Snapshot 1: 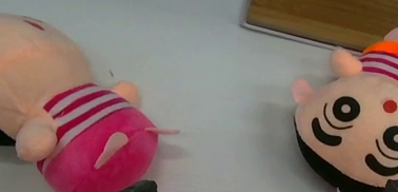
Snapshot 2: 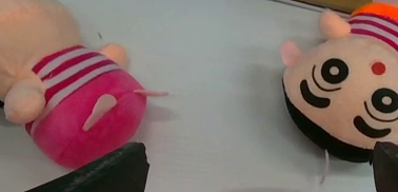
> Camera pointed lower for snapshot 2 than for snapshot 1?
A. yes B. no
A
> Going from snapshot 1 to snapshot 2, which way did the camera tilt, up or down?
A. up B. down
B
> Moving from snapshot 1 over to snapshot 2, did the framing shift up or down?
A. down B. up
A
